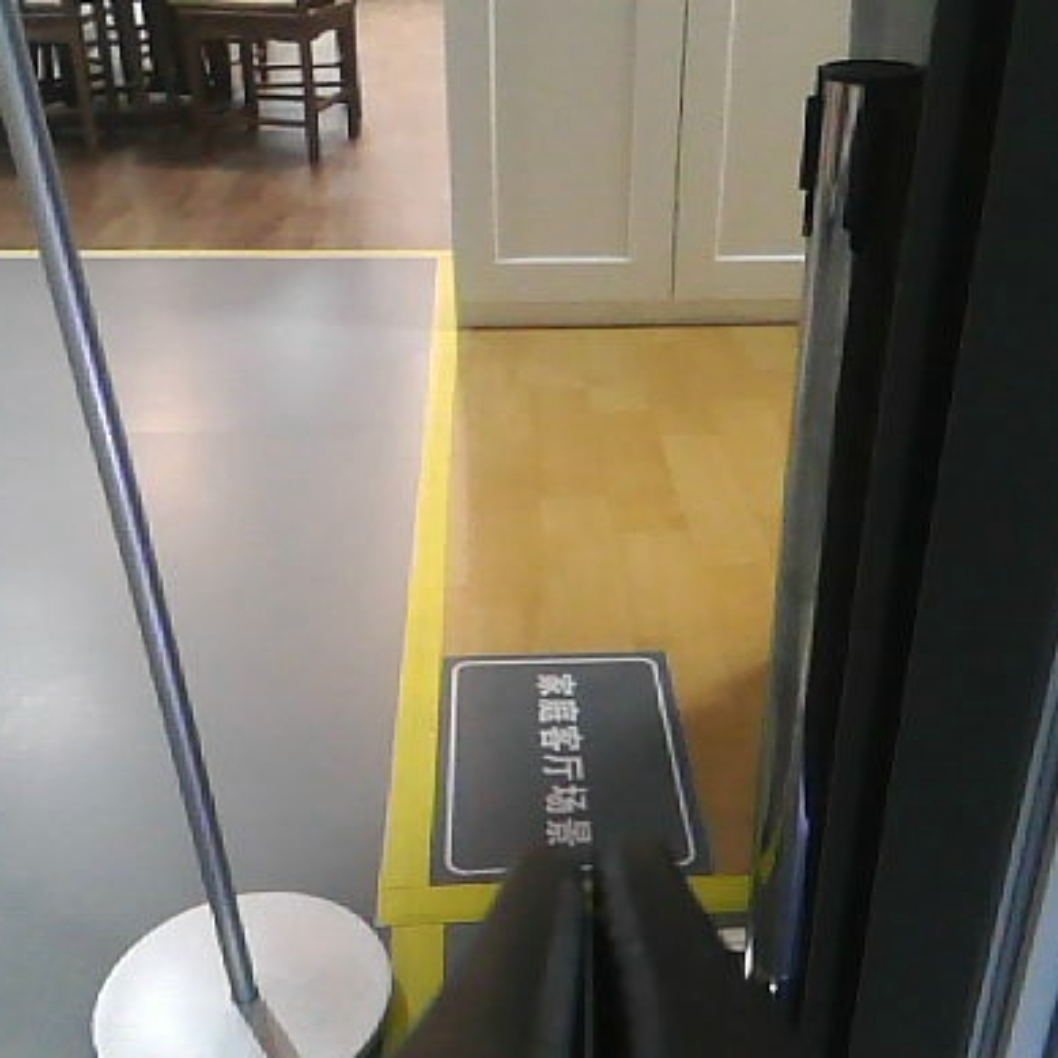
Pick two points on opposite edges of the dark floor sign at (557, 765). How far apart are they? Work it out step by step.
Physical size ≈ 30.4 cm
Opposite edges: (442, 771), (687, 760)
Size in pixels = √((687 − 442)² + (771 − 760)²) = 245 px
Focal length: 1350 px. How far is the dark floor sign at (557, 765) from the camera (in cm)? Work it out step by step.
Depth = focal length × physical size ÷ size in pixels = 1350 × 30.4 ÷ 245 = 167.5 cm
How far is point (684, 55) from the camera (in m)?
2.857
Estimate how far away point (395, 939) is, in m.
1.422
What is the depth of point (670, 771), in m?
1.662
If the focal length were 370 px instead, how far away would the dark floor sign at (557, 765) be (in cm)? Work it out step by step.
Depth = focal length × physical size ÷ size in pixels = 370 × 30.4 ÷ 245 = 45.9 cm
